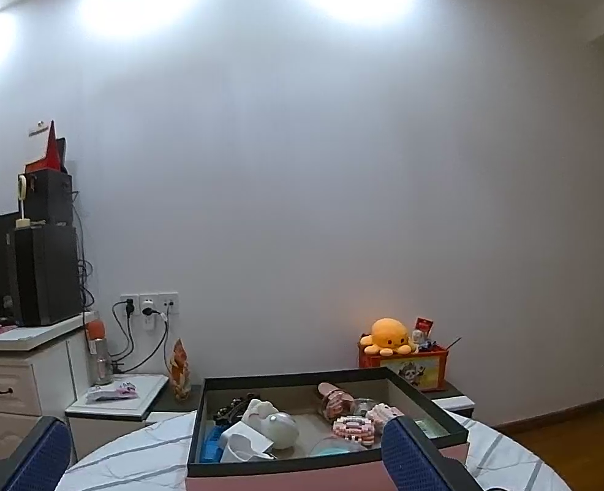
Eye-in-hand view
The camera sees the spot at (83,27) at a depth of 141.8 centimeters.
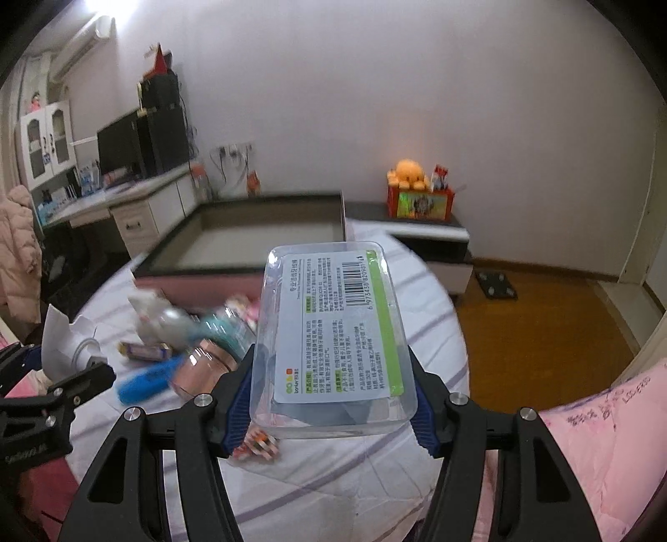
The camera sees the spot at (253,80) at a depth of 98.1 centimeters.
